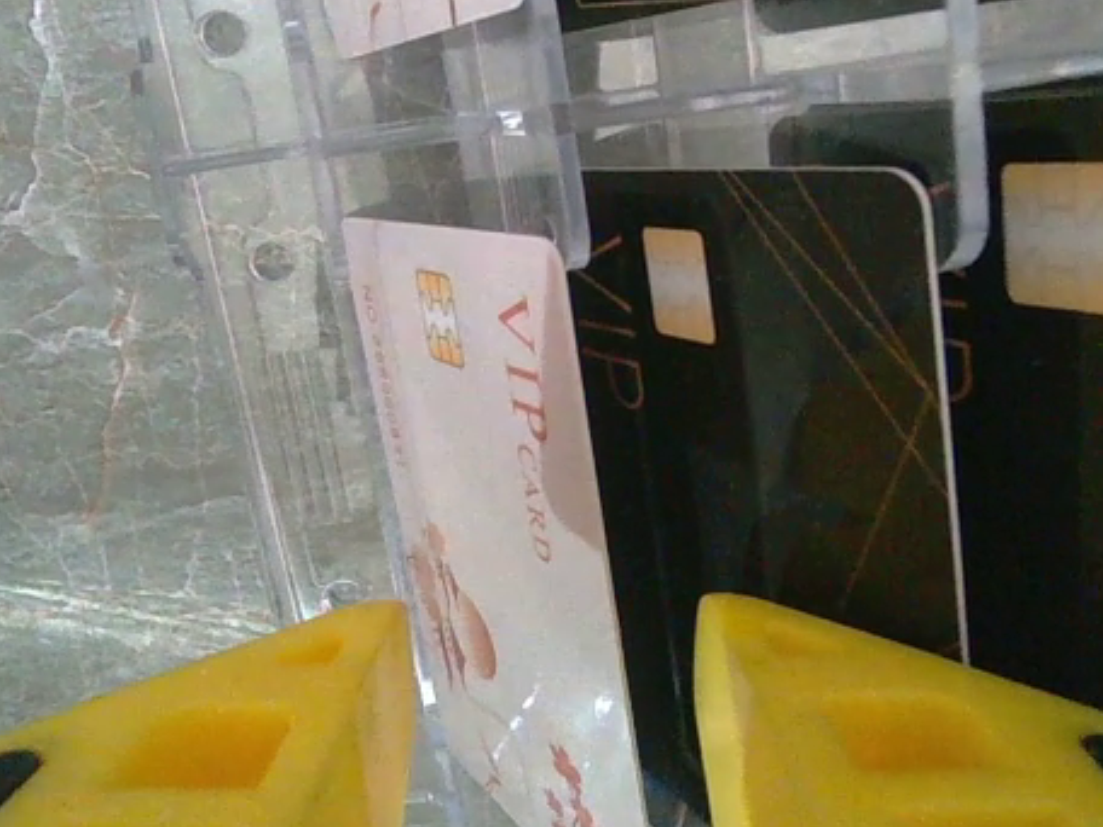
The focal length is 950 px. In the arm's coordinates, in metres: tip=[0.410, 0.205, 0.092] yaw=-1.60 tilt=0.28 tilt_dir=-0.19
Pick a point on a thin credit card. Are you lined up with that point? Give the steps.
Thin credit card: pixel (755, 308)
Spot straight below the gripper: (547, 608)
Gap right in the image ≈ 0.017 m
Gap up in the image ≈ 0.035 m
Image right, in the arm's axes = (cos(yaw), sin(yaw)) = (cos(-1.60), sin(-1.60)) = (-0.029, -1.000)
Image up, in the arm's axes = (-sin(yaw), cos(yaw)) = (1.000, -0.029)
Move = gap right × image right + gap up × image up = 0.017 × (-0.029, -1.000) + 0.035 × (1.000, -0.029) = (0.035, -0.018) m
Goal = tip + move = (0.410, 0.205) + (0.035, -0.018) = (0.445, 0.187) m
Length of the move = √(0.035² + (-0.018)²) = 0.039 m
Lined up (within 0.02 m)? 0.039 ≥ 0.02, so no
